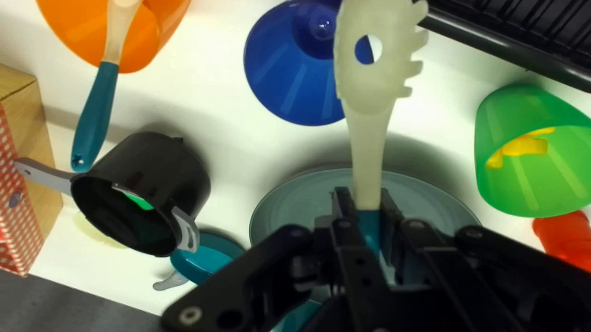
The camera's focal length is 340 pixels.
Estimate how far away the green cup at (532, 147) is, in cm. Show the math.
Physical span ≈ 9.4 cm
Endpoints: (532, 84), (532, 217)
Span in the image = 217 - 84 = 133 px
Distance from the camera = focal length * physical span / span in the image = 340 * 9.4 / 133 = 24.0 cm
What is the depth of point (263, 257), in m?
0.11
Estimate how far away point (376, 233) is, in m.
0.15
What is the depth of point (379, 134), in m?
0.14
